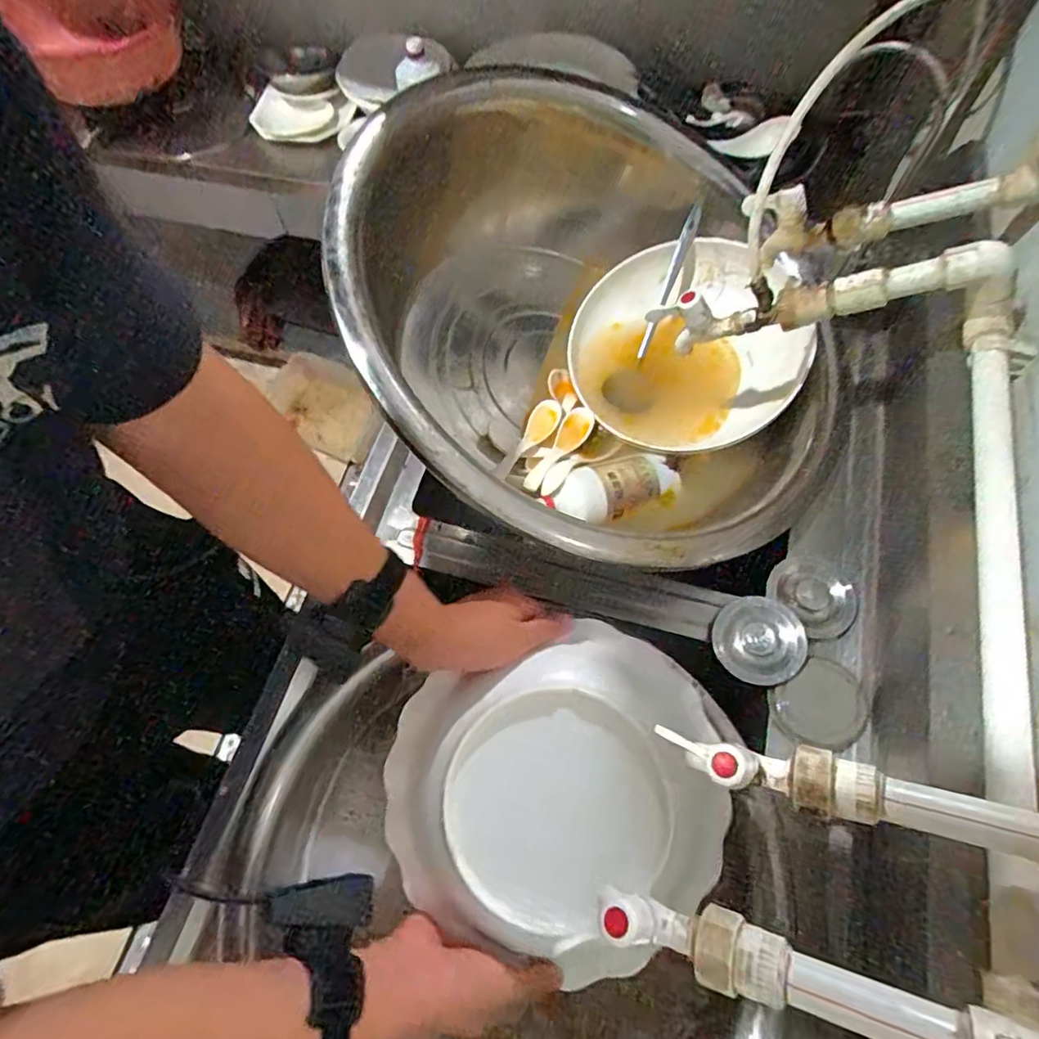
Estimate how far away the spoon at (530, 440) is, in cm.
71.9
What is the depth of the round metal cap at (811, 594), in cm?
58.3
